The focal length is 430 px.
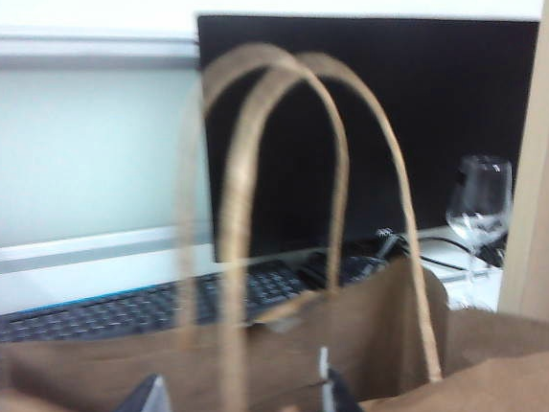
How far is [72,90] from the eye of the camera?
0.62 meters

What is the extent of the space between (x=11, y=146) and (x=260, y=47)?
0.37 meters

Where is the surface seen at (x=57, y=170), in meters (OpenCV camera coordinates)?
(-0.313, -0.052, 0.643)

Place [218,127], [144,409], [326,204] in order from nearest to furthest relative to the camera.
[144,409]
[218,127]
[326,204]

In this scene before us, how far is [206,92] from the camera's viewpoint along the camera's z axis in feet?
1.81

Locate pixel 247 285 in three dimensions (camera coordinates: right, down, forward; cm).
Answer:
(-4.2, 12.3, 67.6)

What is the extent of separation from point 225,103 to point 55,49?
0.25m

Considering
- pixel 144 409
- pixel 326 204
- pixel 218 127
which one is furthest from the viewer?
pixel 326 204

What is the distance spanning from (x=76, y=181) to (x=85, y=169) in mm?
23

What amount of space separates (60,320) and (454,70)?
2.157 ft

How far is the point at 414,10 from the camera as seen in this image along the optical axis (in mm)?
742

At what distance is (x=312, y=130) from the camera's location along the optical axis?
614 millimetres

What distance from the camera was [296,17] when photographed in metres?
0.56

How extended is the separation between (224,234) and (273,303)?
12.2 centimetres

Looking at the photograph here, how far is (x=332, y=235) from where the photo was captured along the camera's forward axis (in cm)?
66.3

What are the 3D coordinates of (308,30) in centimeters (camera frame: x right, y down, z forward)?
(4.5, -22.8, 56.9)

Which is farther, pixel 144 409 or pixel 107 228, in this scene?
pixel 107 228

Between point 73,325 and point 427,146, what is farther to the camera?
point 427,146

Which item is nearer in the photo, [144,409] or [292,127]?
[144,409]

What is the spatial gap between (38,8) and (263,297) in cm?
49.6

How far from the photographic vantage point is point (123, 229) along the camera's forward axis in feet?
2.29

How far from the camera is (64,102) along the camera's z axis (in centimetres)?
62.3

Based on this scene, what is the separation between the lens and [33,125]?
617 mm
